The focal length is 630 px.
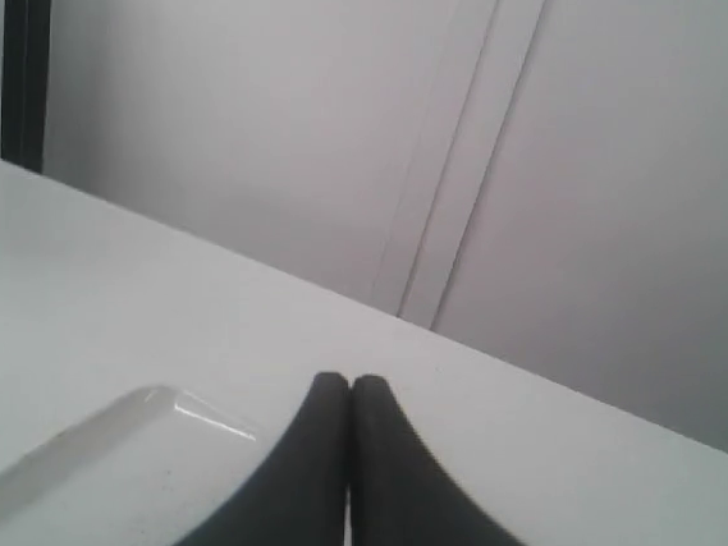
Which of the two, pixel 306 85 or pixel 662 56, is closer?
pixel 662 56

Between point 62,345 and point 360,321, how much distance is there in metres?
0.28

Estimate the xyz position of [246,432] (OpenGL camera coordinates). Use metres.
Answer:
(-0.082, -0.112, -0.443)

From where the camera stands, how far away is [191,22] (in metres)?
1.13

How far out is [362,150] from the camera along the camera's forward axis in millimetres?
1094

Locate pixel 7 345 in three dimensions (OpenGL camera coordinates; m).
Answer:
(-0.266, -0.054, -0.471)

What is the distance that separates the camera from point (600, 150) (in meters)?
0.97

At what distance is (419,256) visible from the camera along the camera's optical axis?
112.6cm

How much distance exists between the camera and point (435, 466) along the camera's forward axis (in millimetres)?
85

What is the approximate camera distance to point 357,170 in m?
1.11

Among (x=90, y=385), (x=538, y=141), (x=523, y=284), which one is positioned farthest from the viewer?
(x=523, y=284)

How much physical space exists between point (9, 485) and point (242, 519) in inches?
13.78

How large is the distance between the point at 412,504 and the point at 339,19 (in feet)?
3.48

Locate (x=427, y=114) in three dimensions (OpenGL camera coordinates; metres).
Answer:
(0.106, 0.262, -1.037)

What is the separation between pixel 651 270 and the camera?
0.99 metres

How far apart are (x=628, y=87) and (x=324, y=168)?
506mm

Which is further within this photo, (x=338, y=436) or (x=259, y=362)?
(x=259, y=362)

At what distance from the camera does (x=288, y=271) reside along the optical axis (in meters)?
1.22

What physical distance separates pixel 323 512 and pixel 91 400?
41.4cm

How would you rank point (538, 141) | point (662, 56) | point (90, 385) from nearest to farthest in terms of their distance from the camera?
1. point (90, 385)
2. point (662, 56)
3. point (538, 141)

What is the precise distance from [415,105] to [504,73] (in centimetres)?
15.0

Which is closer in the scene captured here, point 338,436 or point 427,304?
point 338,436

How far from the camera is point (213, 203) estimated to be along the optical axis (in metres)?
1.23
